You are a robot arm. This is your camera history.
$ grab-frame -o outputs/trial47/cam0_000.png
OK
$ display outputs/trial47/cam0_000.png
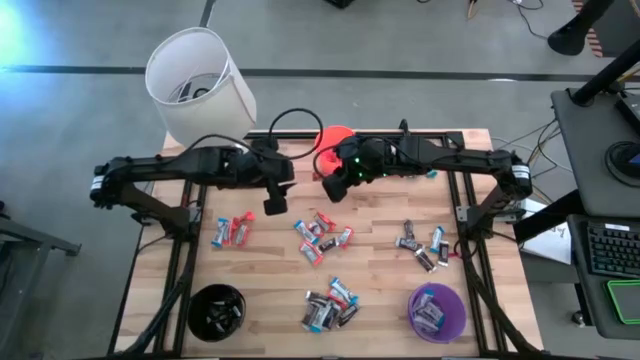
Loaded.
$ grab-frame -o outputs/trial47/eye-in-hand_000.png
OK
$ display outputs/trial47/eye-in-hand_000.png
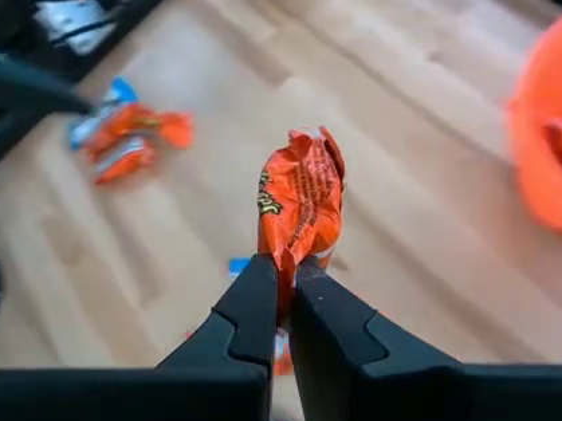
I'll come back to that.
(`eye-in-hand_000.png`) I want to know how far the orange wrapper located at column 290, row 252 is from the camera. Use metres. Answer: The orange wrapper located at column 290, row 252 appears at a camera distance of 0.102 meters.
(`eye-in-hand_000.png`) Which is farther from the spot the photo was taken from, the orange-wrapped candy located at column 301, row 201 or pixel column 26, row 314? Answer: Comparing pixel column 26, row 314 and the orange-wrapped candy located at column 301, row 201, the more distant object is pixel column 26, row 314.
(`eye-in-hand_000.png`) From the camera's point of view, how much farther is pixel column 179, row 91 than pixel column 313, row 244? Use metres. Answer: Compared with pixel column 313, row 244, pixel column 179, row 91 is farther from the lens by 0.351 meters.
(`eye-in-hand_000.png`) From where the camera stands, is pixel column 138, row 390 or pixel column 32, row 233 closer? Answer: Of pixel column 138, row 390 and pixel column 32, row 233, nearest the camera position is pixel column 138, row 390.
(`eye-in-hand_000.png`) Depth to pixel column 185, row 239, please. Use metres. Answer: The z-distance from the camera to pixel column 185, row 239 is 0.406 meters.
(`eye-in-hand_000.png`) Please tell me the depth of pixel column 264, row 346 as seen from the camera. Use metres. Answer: The camera sees pixel column 264, row 346 at a depth of 0.064 meters.
